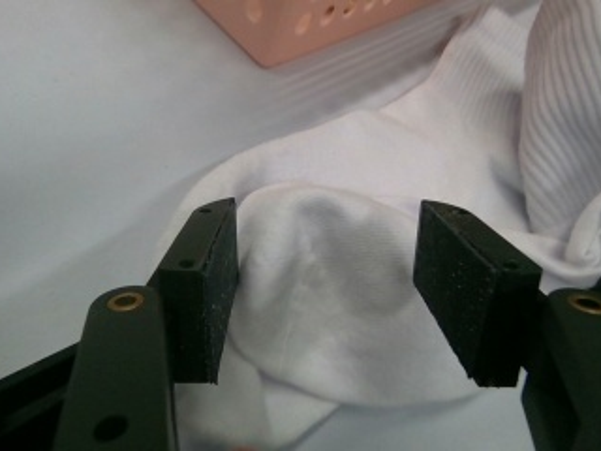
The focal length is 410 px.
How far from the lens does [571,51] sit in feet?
0.474

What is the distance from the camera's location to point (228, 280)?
0.090 meters

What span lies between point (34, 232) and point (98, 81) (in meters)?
0.063

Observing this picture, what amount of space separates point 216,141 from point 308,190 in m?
0.052

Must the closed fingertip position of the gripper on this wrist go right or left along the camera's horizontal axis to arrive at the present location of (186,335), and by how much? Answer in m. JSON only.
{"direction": "left", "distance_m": 0.026}

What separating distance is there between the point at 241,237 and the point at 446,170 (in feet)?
0.338

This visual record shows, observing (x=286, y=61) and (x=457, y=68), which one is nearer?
(x=286, y=61)

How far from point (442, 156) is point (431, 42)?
0.294 ft

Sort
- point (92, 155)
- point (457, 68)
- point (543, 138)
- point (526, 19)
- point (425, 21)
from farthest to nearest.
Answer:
point (526, 19), point (425, 21), point (457, 68), point (543, 138), point (92, 155)

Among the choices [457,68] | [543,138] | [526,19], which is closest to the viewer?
[543,138]

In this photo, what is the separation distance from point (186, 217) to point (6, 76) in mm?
83

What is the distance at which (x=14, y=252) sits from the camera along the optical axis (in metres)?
0.108

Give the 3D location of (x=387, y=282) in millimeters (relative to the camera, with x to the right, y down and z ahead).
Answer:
(24, 16, 114)

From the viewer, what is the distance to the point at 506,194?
0.586 ft

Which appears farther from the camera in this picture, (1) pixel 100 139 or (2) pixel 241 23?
(2) pixel 241 23

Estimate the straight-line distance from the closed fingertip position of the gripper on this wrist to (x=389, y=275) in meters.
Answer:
0.020

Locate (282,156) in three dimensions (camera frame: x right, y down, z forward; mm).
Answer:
(-6, -24, 141)

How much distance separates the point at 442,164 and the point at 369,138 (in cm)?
3.4

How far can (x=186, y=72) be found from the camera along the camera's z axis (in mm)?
160

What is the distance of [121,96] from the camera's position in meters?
0.145

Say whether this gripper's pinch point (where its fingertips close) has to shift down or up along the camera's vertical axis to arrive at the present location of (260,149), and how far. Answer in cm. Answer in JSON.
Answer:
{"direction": "up", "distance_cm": 3.3}

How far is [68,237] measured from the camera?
0.115 metres

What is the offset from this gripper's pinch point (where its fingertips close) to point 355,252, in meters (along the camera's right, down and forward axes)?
(0.010, 0.000, 0.000)

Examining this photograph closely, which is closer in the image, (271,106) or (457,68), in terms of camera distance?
(271,106)

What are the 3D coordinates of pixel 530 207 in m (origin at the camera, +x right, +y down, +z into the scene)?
(0.094, -0.007, 0.169)

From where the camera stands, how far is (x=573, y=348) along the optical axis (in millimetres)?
59

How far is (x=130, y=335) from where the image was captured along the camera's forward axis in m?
0.059
